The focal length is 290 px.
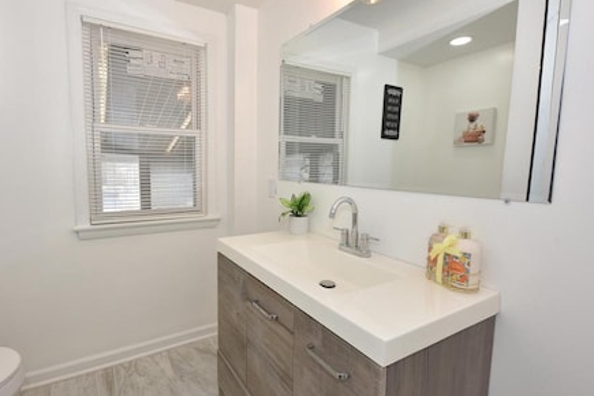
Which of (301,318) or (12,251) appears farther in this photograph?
(12,251)

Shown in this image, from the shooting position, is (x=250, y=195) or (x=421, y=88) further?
(x=250, y=195)

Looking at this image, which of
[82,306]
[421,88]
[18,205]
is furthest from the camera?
[82,306]

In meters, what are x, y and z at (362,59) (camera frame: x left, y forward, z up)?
(-0.27, 1.32, 0.62)

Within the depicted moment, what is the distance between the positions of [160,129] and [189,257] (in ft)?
2.93

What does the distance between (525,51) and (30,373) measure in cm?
257

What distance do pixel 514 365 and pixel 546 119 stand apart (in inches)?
26.3

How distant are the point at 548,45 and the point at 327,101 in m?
0.86

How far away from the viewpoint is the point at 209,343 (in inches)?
80.0

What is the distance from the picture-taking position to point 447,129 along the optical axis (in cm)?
106

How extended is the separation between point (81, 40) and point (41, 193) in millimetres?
873

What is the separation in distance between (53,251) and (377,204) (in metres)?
1.74

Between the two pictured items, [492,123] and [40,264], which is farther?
[40,264]

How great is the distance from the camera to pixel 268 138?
1865 mm

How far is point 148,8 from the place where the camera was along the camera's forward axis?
1613 millimetres

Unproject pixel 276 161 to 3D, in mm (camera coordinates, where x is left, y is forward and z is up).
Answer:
(158, 1830, 234)

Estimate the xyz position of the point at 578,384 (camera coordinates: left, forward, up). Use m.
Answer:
(-0.66, 0.83, -0.44)

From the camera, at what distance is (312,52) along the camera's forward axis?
5.05 feet

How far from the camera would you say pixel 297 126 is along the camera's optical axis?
1.68m

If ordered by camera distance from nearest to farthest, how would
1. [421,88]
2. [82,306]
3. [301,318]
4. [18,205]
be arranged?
[301,318], [421,88], [18,205], [82,306]

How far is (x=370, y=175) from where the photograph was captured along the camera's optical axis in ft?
4.30

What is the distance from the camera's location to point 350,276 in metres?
1.23

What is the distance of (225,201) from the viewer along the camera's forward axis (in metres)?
2.07
